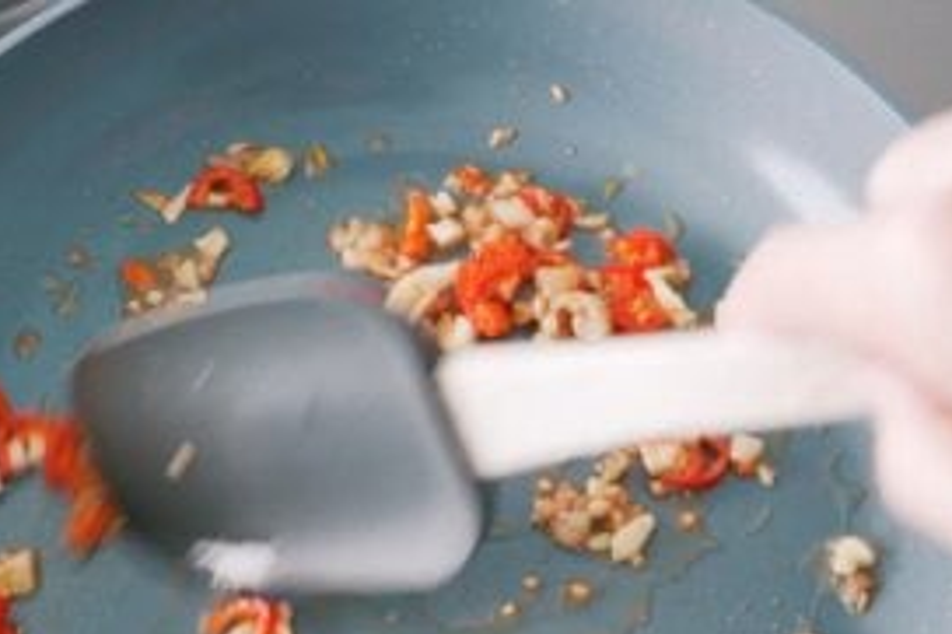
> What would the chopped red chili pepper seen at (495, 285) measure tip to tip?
Approximately 2.4 cm
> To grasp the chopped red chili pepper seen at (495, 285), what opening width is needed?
Approximately 1.4 cm
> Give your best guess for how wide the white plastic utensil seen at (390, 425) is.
Approximately 6.7 cm
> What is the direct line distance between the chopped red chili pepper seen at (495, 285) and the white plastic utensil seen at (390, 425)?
Approximately 8.9 cm
